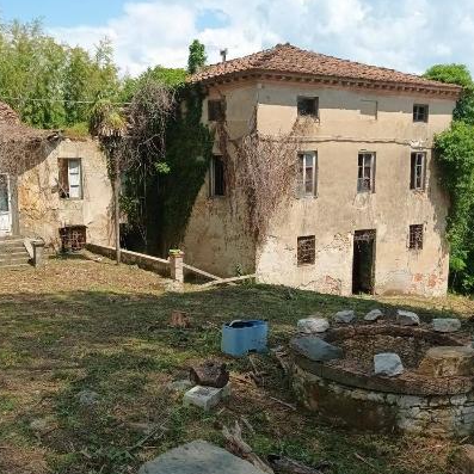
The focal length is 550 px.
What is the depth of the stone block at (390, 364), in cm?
585.2
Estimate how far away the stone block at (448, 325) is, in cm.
760.9
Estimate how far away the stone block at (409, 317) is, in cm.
795.9
